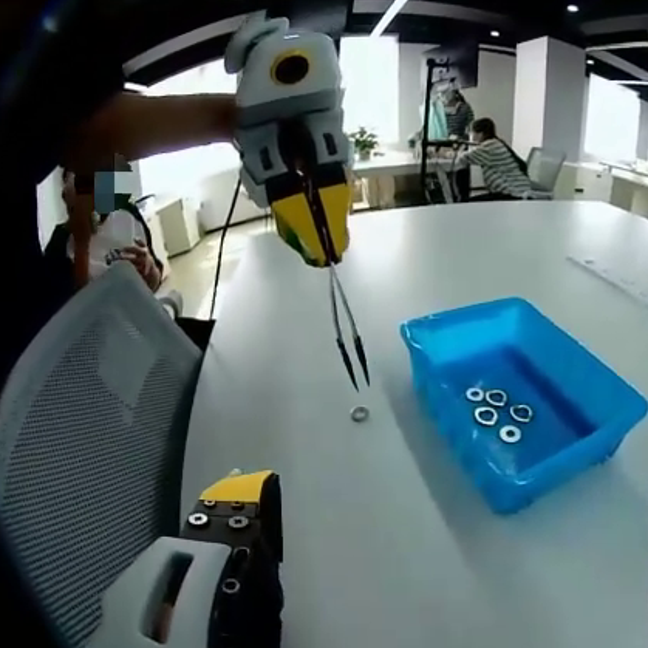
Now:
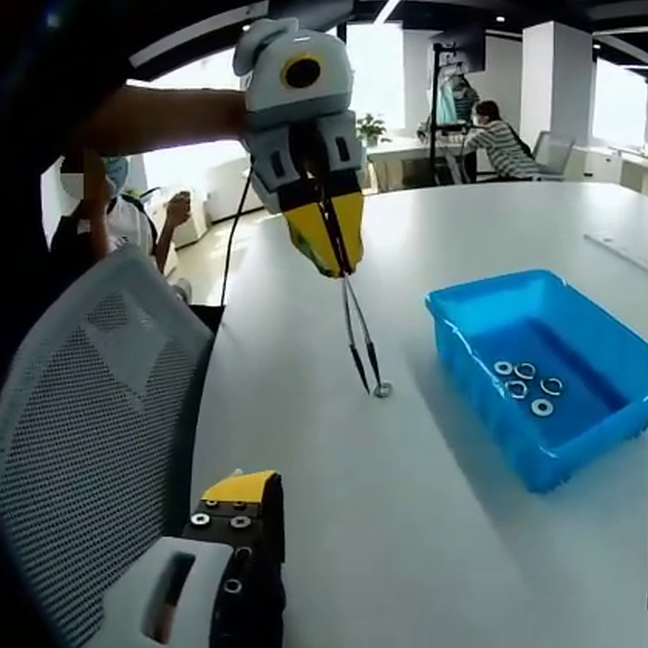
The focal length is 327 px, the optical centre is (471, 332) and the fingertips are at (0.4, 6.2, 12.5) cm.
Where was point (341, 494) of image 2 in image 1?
[320, 510]
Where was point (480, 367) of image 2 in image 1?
[451, 395]
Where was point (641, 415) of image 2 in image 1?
[607, 442]
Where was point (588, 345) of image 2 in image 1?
[559, 373]
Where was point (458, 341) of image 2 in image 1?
[431, 369]
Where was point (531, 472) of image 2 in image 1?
[495, 497]
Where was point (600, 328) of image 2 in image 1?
[571, 357]
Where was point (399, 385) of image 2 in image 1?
[375, 410]
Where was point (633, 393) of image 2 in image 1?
[600, 420]
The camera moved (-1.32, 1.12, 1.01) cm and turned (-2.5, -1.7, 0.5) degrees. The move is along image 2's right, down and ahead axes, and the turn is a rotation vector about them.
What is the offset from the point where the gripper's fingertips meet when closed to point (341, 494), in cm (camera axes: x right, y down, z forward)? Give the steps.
Match in image 1: (320, 510)
Lens distortion: too large to triangulate
Estimated depth: about 16.9 cm
Right of the camera: about -7.9 cm
Down from the camera: about 9.8 cm
From the fingertips = (right, down, depth) - fingertips = (-7.9, 9.8, 16.9) - (0.4, 6.2, 12.5) = (-8.3, 3.6, 4.4) cm
Between the fingers? no
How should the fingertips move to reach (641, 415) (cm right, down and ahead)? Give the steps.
Match in image 1: (607, 442)
Lens distortion: too large to triangulate
Estimated depth: about 16.3 cm
Right of the camera: about 9.6 cm
Down from the camera: about 4.7 cm
From the fingertips = (right, down, depth) - fingertips = (9.6, 4.7, 16.3) - (0.4, 6.2, 12.5) = (9.2, -1.5, 3.8) cm
Between the fingers? no
